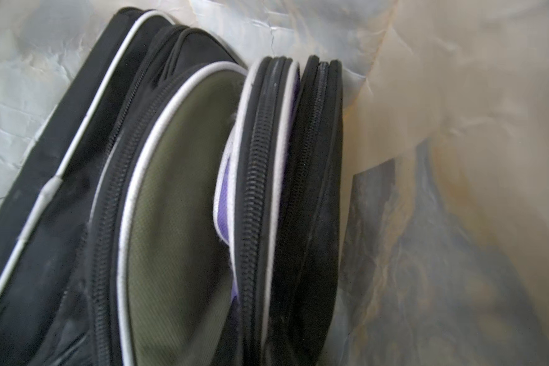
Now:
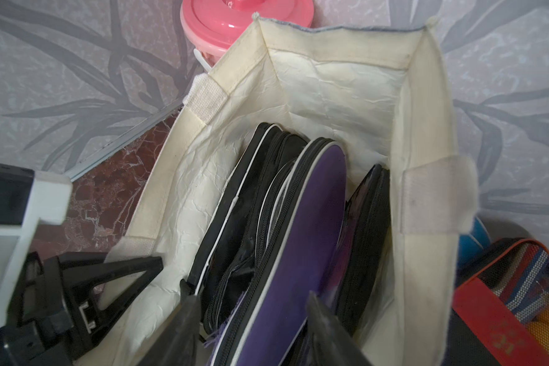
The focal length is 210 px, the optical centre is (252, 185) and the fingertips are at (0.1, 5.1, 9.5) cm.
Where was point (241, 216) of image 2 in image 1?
[78, 221]
